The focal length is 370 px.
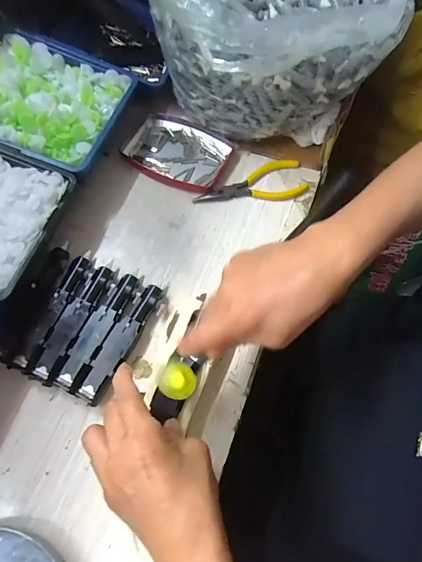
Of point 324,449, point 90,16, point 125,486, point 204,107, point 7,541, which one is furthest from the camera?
point 90,16

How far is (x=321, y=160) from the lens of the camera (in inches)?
16.74

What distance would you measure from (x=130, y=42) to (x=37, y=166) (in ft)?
0.765

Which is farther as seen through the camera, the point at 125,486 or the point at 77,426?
the point at 77,426

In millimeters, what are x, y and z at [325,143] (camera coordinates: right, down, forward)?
(133, -159, 421)

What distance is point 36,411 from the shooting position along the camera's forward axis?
0.334m

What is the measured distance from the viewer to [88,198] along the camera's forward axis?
418mm

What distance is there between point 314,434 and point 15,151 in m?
0.408

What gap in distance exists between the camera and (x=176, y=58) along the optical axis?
37.7cm

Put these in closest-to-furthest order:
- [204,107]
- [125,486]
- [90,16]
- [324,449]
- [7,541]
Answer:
[125,486], [7,541], [324,449], [204,107], [90,16]

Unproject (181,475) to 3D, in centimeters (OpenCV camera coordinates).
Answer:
(-1.8, 12.0, 22.5)

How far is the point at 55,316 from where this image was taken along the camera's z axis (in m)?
0.348

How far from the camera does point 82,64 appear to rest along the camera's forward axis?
41.0 centimetres

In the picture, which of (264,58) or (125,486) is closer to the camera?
(125,486)

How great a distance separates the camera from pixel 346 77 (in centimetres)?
35.4

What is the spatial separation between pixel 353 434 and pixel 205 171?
1.056 ft

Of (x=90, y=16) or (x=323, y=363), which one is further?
(x=90, y=16)

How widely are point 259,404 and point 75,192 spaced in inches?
12.11

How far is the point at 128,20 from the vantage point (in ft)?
1.502

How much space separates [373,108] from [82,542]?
0.551 metres

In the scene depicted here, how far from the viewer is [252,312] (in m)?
0.241

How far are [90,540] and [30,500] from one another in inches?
2.32

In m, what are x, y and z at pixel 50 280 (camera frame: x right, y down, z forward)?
(-0.159, -0.001, 0.366)
